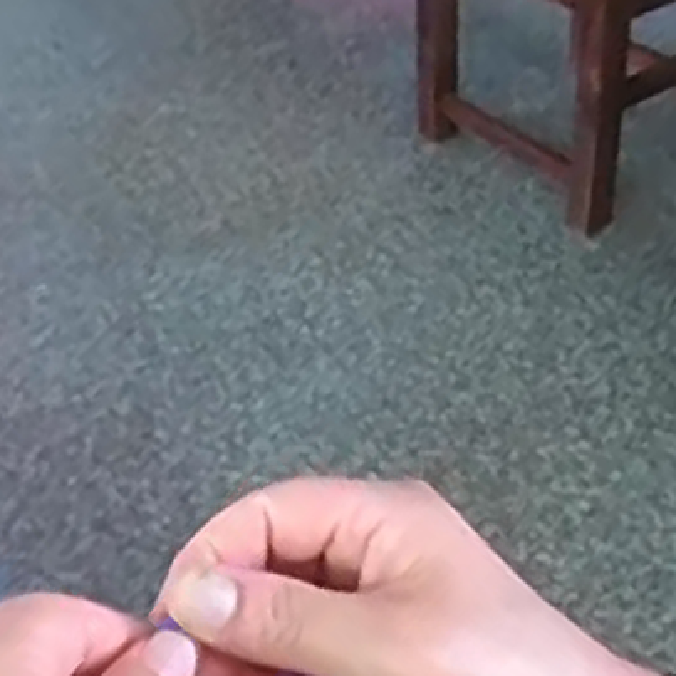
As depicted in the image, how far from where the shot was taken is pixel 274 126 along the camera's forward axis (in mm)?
2010

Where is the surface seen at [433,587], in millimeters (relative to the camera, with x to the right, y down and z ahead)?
(26, 68, 332)

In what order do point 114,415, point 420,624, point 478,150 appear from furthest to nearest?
point 478,150 → point 114,415 → point 420,624

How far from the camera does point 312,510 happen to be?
34.7cm

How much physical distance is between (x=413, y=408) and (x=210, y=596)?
1205 millimetres

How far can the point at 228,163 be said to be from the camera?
1.953 m

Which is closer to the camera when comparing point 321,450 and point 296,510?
point 296,510

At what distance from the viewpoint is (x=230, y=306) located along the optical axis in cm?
167.8

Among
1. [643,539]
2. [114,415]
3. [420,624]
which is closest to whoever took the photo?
[420,624]

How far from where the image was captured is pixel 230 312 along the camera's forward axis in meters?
1.667

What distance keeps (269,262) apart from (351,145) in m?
0.322

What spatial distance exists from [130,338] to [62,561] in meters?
0.366

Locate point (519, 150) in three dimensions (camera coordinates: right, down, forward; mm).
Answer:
(287, -298, 1877)

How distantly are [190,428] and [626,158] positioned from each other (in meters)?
0.797

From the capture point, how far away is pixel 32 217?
6.132 ft

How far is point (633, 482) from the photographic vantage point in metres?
1.411

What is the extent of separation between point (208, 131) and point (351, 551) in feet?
5.685

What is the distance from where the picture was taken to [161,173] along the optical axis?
196.3 centimetres

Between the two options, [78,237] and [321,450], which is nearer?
[321,450]

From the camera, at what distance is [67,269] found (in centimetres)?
175.7

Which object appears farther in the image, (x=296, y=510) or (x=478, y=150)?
(x=478, y=150)

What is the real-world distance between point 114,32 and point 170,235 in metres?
0.662

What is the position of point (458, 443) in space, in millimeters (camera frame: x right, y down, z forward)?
(148, 128, 1479)
